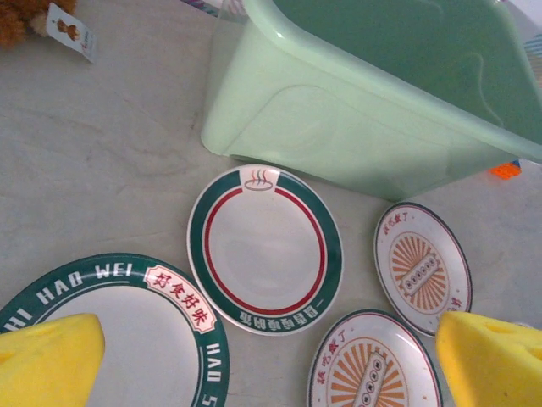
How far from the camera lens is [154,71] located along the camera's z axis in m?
0.379

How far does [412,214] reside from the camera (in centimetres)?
47.4

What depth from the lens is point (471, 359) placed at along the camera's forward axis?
0.257 ft

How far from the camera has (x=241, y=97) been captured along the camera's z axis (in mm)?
280

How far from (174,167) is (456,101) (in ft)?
1.241

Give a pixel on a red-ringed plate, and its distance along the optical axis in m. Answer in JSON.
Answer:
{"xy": [265, 250], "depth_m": 0.362}

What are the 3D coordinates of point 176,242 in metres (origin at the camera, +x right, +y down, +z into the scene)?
(-0.087, 0.037, 0.321)

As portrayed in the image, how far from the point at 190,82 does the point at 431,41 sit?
34.9 centimetres

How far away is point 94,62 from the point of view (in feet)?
1.141

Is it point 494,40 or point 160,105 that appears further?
point 494,40

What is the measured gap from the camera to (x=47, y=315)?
0.247 m

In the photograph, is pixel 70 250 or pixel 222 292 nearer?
pixel 70 250

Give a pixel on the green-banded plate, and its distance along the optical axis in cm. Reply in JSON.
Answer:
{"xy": [127, 339], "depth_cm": 27.3}

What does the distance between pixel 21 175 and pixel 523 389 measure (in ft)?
1.127

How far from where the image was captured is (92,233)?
29.0 centimetres

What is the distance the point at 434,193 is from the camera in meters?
0.537

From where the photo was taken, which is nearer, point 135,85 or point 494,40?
point 135,85

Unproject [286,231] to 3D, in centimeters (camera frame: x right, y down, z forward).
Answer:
(2.3, 3.1, 38.2)

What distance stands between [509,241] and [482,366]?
2.120ft
